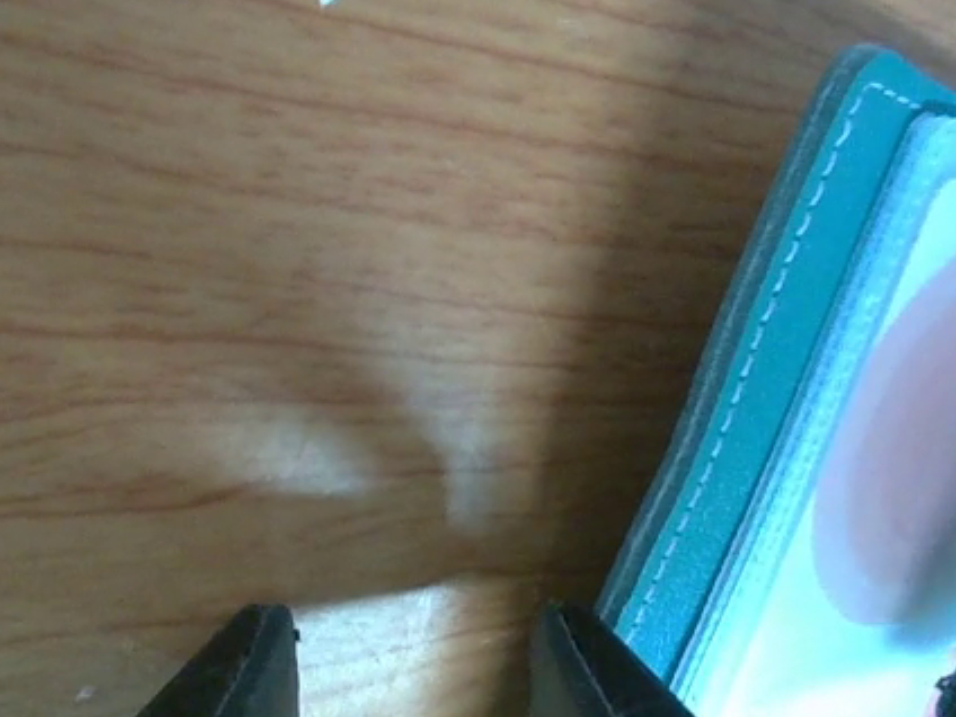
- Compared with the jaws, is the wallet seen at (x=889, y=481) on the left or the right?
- Right
